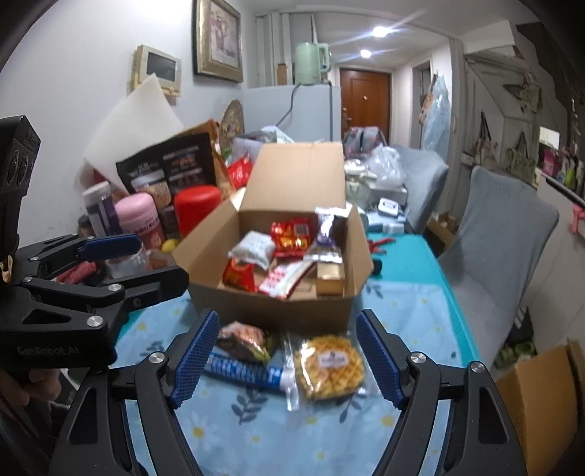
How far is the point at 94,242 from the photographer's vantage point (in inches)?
5.08

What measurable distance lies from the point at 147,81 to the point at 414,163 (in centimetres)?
97.3

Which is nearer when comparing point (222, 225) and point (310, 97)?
point (222, 225)

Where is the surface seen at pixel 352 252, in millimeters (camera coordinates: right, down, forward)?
(99, 3, 334)

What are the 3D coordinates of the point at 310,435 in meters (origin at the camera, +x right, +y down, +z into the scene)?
(0.026, 0.209, 0.191)

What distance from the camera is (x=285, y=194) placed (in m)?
0.49

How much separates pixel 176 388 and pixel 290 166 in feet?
1.76

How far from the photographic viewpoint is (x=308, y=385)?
222 mm

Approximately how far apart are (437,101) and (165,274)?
2462 mm

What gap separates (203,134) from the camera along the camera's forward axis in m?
0.43

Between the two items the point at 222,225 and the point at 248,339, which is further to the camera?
the point at 222,225

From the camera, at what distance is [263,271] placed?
437mm

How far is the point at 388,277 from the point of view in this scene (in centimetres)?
41.0

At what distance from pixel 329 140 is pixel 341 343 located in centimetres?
104.7

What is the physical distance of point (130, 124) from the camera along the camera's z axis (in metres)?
0.41

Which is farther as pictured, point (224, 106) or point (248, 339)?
point (224, 106)

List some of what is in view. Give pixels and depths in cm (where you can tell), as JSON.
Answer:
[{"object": "clear glossy plastic waffle wrapper", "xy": [329, 364]}, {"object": "light blue floral cloth tablecloth", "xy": [234, 432], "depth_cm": 19.3}, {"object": "matt brown corrugated-cardboard box", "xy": [278, 311], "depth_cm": 27.7}]

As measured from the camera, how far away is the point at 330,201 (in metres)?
0.47
